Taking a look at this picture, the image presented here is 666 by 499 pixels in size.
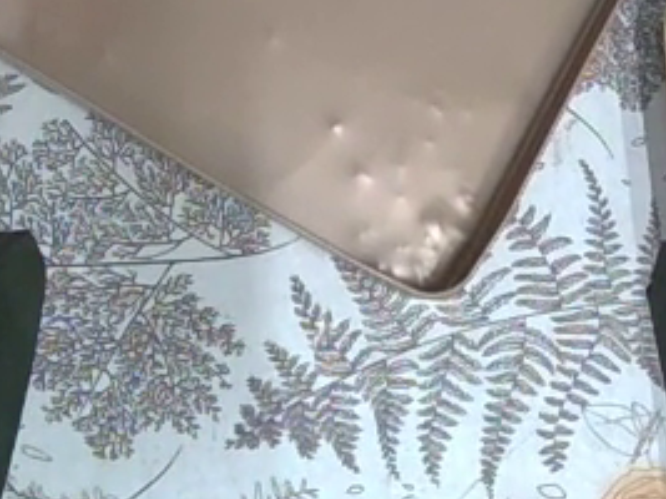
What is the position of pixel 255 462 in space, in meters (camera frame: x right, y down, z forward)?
(-0.023, 0.063, 0.331)

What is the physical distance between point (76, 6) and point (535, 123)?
0.498 feet

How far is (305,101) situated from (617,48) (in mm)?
109

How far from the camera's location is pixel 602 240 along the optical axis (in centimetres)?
35.1

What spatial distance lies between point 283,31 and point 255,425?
0.402 ft

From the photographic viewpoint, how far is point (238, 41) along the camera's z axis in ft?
1.106

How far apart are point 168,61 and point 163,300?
0.074 m

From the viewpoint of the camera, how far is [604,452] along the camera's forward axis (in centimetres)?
34.7

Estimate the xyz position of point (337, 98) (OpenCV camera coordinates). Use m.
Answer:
(0.002, -0.049, 0.341)

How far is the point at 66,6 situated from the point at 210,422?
0.443ft

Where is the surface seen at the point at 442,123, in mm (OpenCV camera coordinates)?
(36, -41, 345)

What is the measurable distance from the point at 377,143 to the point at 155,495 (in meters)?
0.125

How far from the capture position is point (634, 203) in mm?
354

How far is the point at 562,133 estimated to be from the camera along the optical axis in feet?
1.155

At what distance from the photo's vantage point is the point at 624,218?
0.353 m

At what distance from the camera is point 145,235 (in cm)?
33.0

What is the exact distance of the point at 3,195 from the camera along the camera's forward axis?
32.4cm

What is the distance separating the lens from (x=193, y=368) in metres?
0.330
